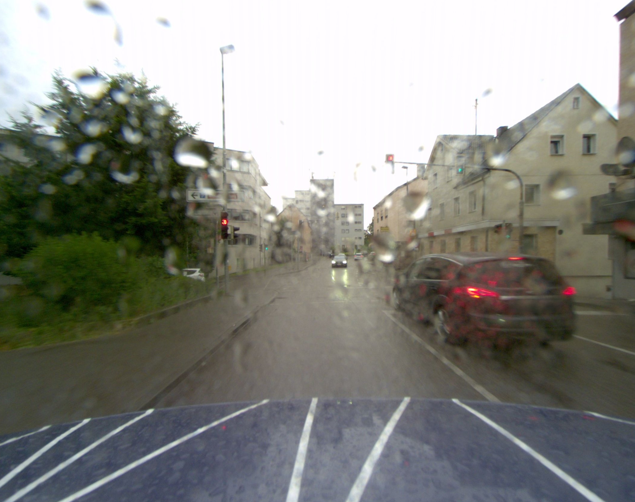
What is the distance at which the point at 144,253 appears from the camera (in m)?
12.1

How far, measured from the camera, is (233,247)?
1263 inches

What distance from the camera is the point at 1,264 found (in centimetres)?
2115

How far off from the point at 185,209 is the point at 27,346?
9.14 metres

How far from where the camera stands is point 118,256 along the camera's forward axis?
626 cm

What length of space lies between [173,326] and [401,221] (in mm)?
30664

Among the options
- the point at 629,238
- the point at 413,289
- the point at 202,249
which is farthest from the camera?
the point at 202,249

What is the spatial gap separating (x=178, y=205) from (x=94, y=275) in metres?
6.67

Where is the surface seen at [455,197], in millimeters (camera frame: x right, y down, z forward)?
(9985, -3836, 19950)

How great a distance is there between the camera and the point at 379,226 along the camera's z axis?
44.4m

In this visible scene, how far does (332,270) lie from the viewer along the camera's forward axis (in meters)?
30.6

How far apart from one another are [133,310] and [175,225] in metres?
7.21

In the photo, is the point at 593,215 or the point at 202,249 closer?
the point at 593,215

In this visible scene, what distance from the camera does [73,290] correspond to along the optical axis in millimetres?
5442

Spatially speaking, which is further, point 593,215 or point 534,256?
point 534,256

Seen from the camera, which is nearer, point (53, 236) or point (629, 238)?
point (629, 238)

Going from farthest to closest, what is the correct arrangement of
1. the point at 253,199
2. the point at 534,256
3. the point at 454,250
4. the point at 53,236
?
the point at 253,199, the point at 454,250, the point at 534,256, the point at 53,236

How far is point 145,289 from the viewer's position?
6677 millimetres

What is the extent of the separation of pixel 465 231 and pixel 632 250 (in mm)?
9227

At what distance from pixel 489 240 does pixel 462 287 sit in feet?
46.4

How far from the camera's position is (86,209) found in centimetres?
1050

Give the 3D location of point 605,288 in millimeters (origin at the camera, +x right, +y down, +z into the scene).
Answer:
(16586, 2157, 15782)

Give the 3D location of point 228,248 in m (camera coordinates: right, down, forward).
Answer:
(-10.42, -0.22, 31.79)
